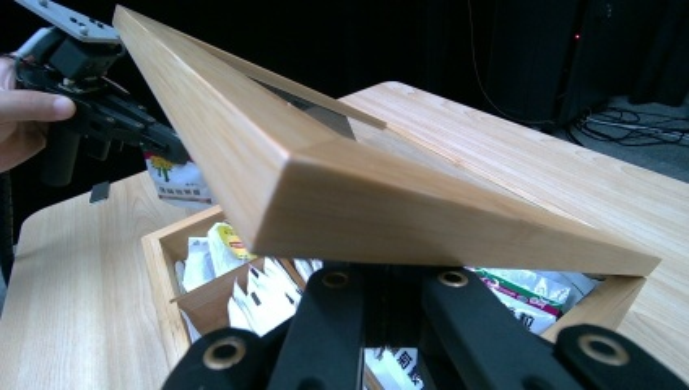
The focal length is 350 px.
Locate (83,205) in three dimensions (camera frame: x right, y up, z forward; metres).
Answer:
(-0.337, -0.014, 0.454)

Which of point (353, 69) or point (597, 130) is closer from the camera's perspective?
point (353, 69)

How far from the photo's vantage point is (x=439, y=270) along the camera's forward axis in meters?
0.075

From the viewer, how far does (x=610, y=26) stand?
156.6cm

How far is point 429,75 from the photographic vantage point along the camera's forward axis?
1432mm

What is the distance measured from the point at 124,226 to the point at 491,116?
0.498 metres

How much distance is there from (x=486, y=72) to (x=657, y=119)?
3.093ft

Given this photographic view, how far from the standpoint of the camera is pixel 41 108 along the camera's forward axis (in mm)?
270

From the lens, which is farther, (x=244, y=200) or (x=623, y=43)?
(x=623, y=43)

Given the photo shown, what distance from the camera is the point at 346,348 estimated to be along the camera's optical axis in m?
0.054

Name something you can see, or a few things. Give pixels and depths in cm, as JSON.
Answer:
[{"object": "lid", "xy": [364, 195], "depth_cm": 5.4}]

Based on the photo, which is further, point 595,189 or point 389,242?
point 595,189

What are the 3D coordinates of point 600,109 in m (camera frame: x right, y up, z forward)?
(1.410, 0.468, 1.927)

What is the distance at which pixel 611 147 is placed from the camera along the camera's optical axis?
65.47 inches

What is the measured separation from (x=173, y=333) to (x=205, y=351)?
163 mm

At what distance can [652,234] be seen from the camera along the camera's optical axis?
303 millimetres

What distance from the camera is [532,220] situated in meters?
0.082
